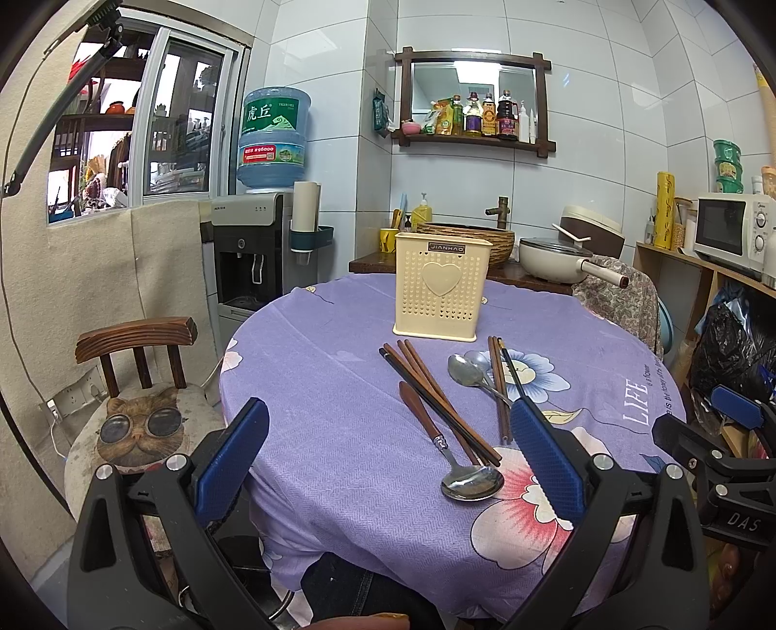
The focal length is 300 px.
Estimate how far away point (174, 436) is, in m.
0.329
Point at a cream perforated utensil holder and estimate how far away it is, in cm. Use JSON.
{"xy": [440, 272], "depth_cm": 42.5}
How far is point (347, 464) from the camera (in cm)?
22.0
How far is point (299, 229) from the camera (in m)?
0.916
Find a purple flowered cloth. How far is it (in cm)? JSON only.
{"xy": [346, 473], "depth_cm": 20.9}
